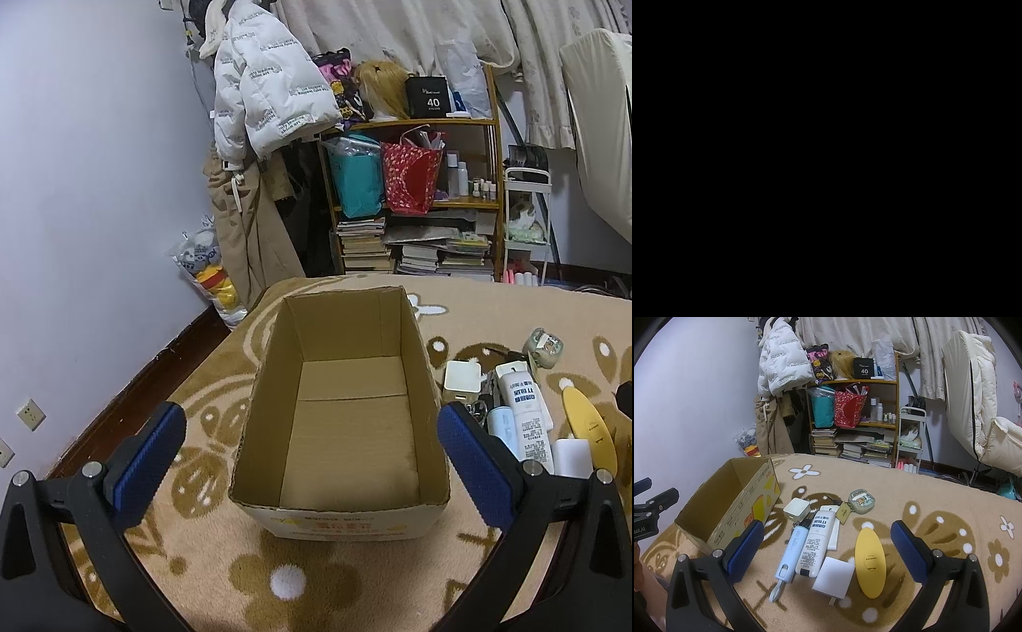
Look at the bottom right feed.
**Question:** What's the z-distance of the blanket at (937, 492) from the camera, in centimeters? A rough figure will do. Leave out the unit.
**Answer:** 34

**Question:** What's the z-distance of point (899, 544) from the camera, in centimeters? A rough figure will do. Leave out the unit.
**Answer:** 9

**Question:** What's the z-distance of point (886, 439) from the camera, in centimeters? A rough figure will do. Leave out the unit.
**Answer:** 105

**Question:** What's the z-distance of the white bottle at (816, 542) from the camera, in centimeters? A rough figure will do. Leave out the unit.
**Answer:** 24

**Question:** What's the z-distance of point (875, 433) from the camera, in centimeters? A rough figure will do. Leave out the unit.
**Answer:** 108

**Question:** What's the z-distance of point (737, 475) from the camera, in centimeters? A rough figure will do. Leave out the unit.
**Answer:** 38

